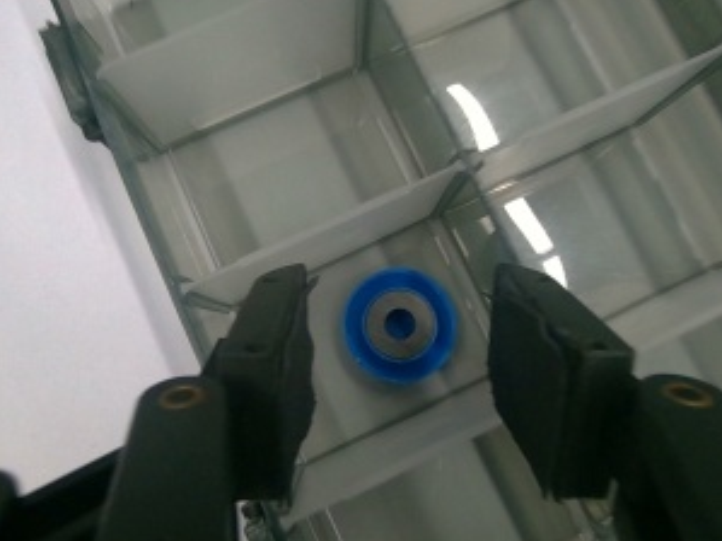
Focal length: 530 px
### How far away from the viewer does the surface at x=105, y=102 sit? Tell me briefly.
The surface at x=105, y=102 is at a depth of 10.9 cm.

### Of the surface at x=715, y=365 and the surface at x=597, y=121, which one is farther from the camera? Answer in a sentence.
Of the two, the surface at x=597, y=121 and the surface at x=715, y=365, the farther is the surface at x=715, y=365.

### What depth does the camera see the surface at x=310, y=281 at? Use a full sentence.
The distance between the camera and the surface at x=310, y=281 comes out to 14.1 cm.

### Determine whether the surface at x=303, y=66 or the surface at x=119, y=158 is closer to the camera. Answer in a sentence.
Of the two, the surface at x=303, y=66 and the surface at x=119, y=158, the one nearest the camera is the surface at x=119, y=158.

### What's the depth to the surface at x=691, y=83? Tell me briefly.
The scene depth at the surface at x=691, y=83 is 12.5 cm.

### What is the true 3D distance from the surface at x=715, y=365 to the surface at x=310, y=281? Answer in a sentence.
Taking depth into account, the surface at x=715, y=365 and the surface at x=310, y=281 are 11.4 cm apart.

